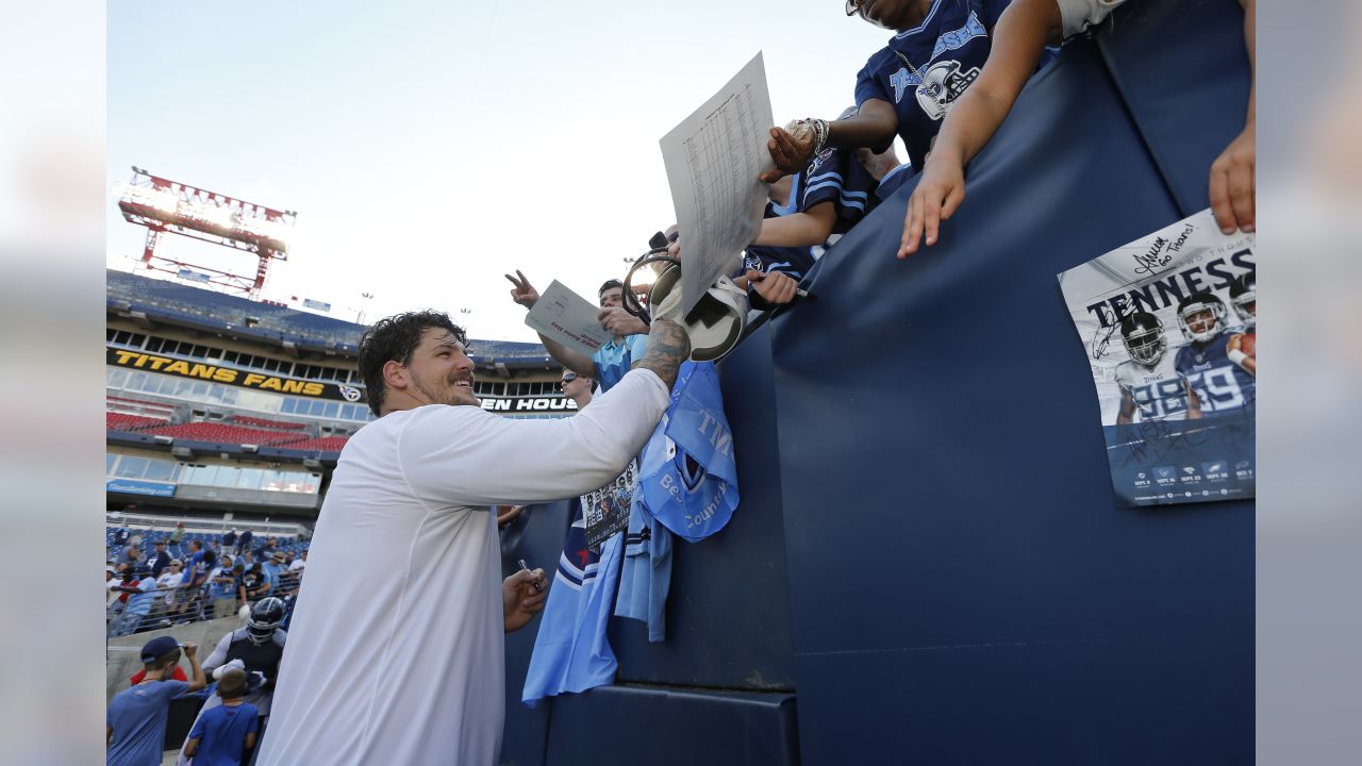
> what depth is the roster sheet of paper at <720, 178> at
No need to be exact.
The camera is 52 inches from the roster sheet of paper at <720, 178>.
